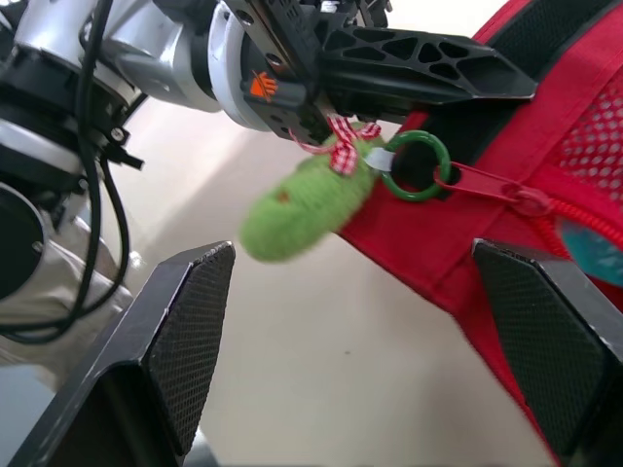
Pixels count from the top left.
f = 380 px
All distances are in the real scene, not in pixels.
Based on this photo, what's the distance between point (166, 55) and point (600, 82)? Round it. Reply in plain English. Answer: That's roughly 18 cm.
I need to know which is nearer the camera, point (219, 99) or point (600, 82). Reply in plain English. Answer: Should be point (600, 82).
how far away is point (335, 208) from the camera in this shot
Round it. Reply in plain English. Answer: About 13 cm.
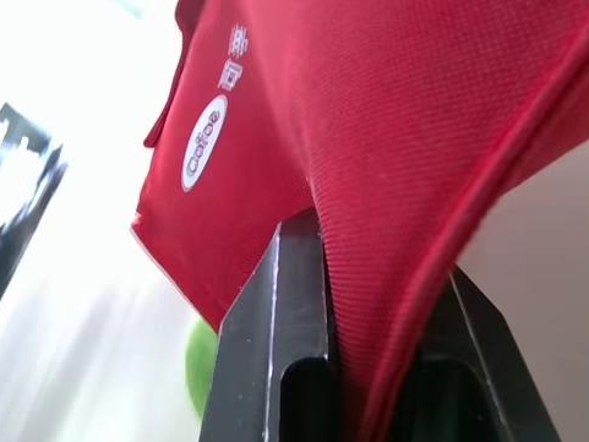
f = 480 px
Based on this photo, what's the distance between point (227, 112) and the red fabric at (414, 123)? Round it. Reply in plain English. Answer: That's roughly 10 cm.
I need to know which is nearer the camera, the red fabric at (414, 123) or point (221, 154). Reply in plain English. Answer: Should be the red fabric at (414, 123).
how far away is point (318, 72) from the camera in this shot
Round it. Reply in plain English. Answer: About 8 cm.
